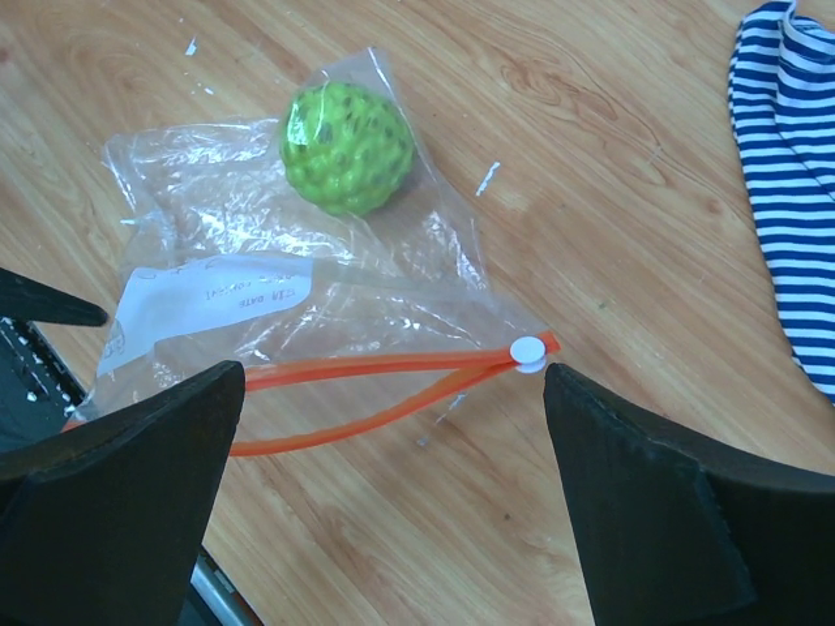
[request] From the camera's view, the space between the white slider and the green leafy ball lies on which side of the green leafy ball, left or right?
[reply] right
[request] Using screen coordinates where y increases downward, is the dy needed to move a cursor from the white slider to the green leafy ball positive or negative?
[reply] negative
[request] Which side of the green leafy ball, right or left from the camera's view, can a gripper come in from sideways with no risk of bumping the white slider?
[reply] left
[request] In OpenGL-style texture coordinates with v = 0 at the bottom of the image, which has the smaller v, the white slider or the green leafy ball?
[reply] the white slider
